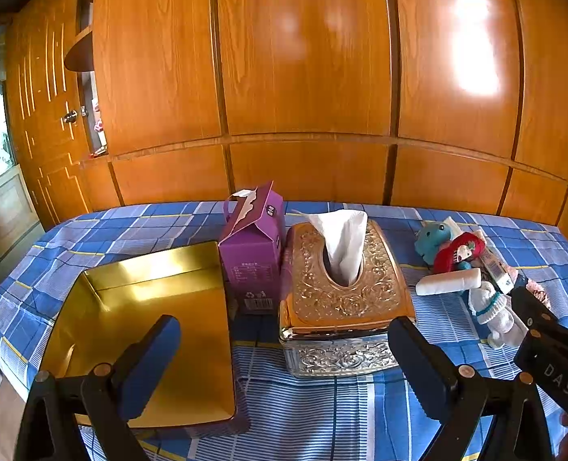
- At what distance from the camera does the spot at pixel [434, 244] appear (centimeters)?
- 37.1 centimeters
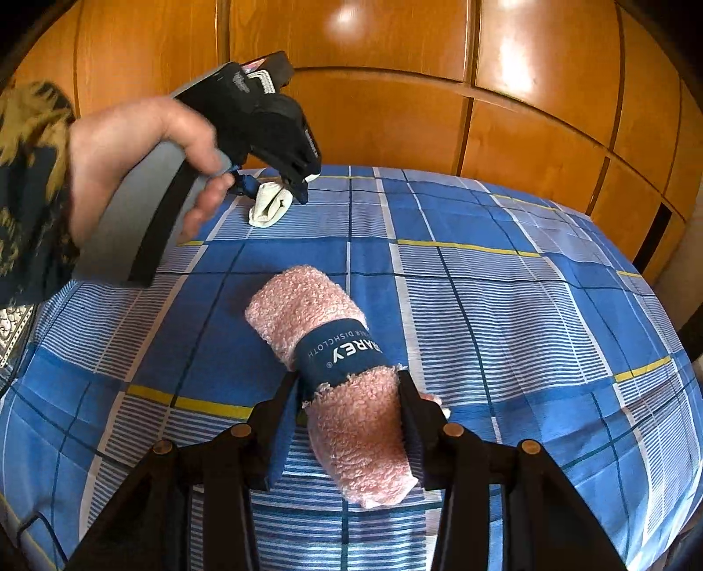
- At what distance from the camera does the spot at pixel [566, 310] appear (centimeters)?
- 17.8 centimeters
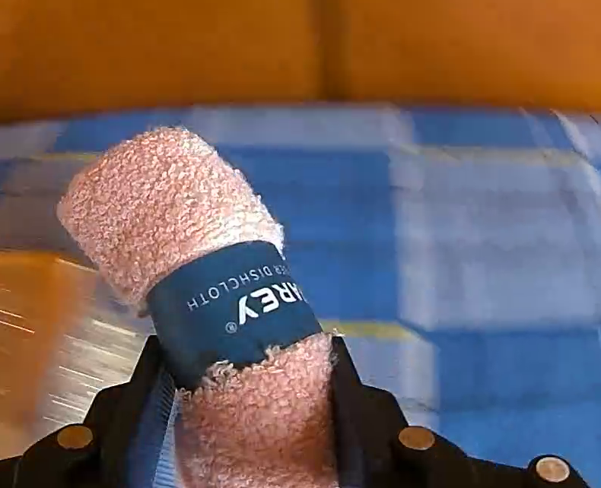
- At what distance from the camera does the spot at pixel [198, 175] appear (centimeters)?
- 12.3 centimeters
